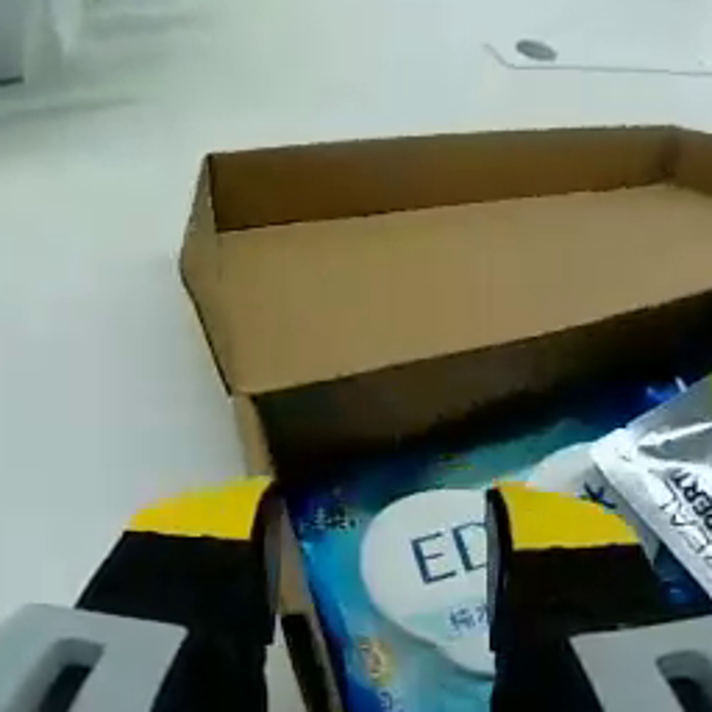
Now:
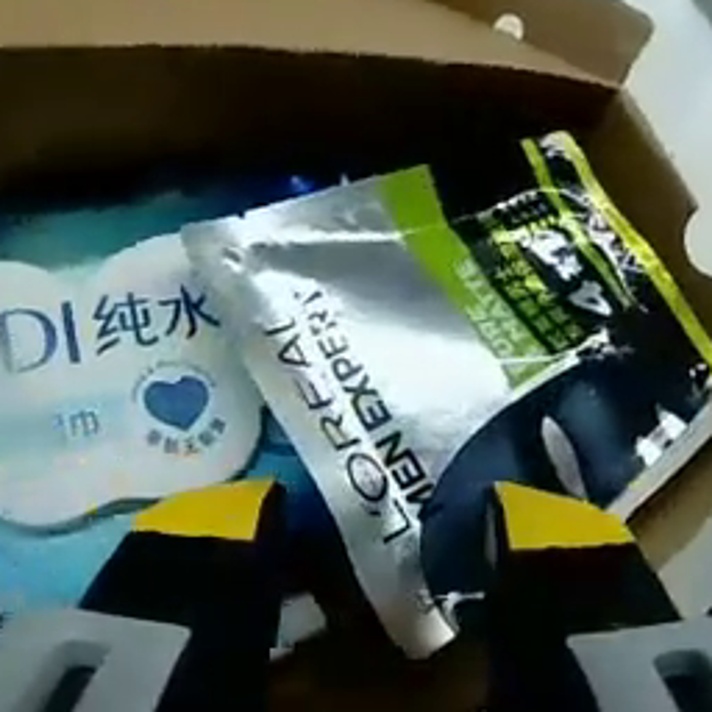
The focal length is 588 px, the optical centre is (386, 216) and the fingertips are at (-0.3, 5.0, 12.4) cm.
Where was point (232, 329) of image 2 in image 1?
[633, 509]
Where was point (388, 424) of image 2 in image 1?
out of view
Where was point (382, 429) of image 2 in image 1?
out of view
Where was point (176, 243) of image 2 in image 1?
[579, 454]
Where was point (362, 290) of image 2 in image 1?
out of view
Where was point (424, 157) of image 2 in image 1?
out of view
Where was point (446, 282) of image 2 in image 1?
out of view
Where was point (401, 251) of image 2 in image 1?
out of view
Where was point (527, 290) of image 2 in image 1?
out of view
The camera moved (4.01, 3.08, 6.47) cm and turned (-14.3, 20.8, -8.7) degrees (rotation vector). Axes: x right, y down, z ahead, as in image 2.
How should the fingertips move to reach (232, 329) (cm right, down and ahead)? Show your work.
Match in image 1: (633, 509)
Lens distortion: too large to triangulate
Depth by eye ≈ 13.4 cm
Right of the camera ≈ -3.7 cm
Down from the camera ≈ 2.7 cm
From the fingertips = (right, down, depth) − fingertips = (-3.7, 2.7, 13.4) − (-0.3, 5.0, 12.4) = (-3.4, -2.3, 1.0) cm
If I closed now, would that point be between the fingertips? no
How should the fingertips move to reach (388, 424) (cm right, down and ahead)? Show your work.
Match in image 1: out of view, so can't triangulate
Depth by eye ≈ 13.1 cm
Right of the camera ≈ 0.0 cm
Down from the camera ≈ 4.8 cm
From the fingertips = (right, down, depth) − fingertips = (0.0, 4.8, 13.1) − (-0.3, 5.0, 12.4) = (0.3, -0.2, 0.7) cm
If I closed now, would that point be between the fingertips? maybe
